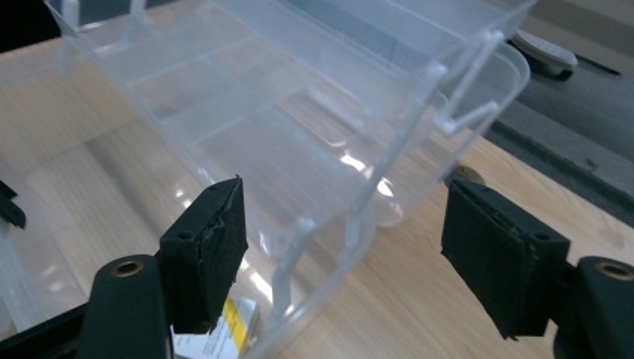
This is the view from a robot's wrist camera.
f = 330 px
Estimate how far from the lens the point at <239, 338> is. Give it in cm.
20.6
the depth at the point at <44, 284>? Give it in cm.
26.2
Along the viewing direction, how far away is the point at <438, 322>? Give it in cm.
27.0
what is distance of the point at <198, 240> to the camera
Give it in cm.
6.8
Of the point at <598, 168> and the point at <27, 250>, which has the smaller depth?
point at <27, 250>
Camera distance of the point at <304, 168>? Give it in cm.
35.9
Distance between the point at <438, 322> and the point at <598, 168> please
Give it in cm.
136.6
